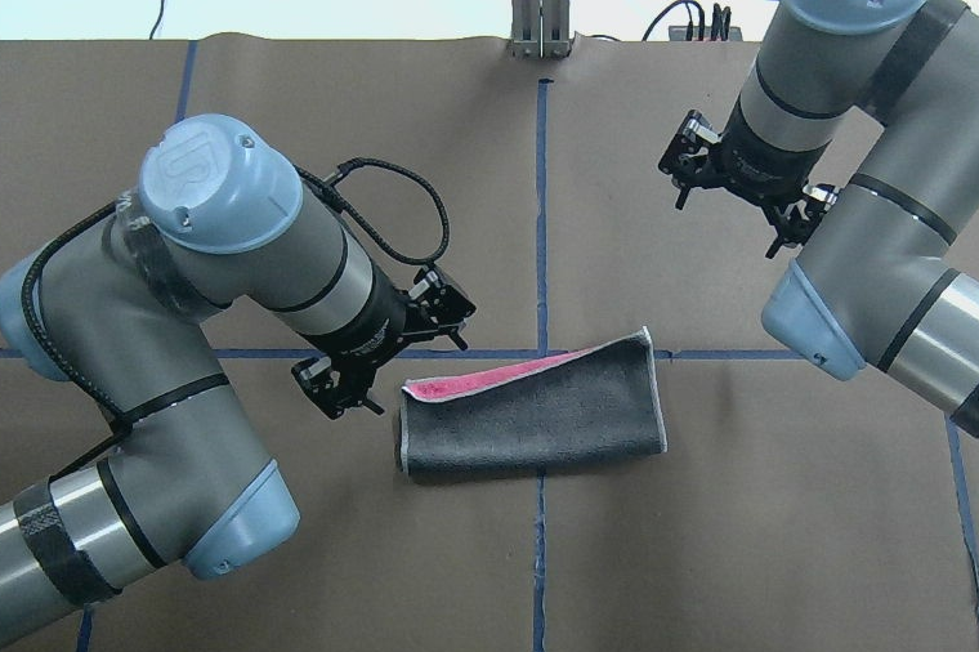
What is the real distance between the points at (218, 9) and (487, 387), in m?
0.73
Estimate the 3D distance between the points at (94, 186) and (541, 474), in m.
0.58
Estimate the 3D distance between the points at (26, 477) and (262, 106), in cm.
46.9
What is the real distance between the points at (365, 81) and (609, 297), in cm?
38.9
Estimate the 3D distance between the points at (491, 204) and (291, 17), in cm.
47.5
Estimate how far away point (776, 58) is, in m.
0.58
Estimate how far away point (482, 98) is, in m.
1.01
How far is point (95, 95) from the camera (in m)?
1.01
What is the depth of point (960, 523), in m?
0.84
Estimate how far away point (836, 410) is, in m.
0.88
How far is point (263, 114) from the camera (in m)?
0.99
